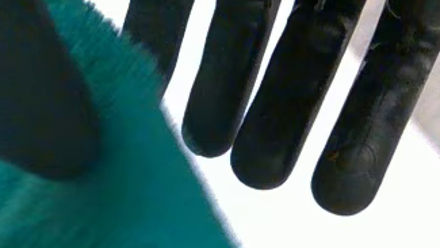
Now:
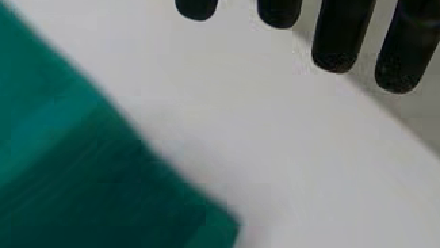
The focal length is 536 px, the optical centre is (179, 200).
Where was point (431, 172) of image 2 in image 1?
out of view
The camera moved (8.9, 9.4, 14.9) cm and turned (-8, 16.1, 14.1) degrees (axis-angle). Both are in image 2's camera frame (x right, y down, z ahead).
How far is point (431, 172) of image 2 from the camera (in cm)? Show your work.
Match in image 1: out of view, so can't triangulate
Depth by eye ≈ 52.8 cm
